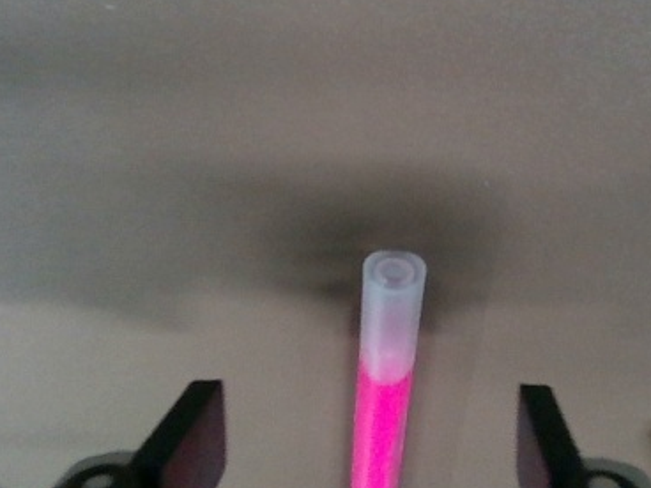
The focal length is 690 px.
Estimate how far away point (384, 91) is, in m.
0.146
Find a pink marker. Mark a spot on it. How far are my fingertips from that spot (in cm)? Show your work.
Where the fingertips would meet: pixel (368, 439), depth ≈ 16.4 cm
Pink marker: pixel (382, 407), depth ≈ 19.4 cm
Forward = object depth - fingertip depth = 19.4 - 16.4 = 3.0 cm
Right of the fingertips ≈ 0.2 cm
Down from the fingertips ≈ 0.2 cm
Straight-line distance = sqrt(forward^2 + right^2 + down^2) = sqrt(3.0^2 + 0.2^2 + 0.2^2) = 3.0 cm
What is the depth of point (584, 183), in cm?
16.0
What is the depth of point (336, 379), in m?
0.203
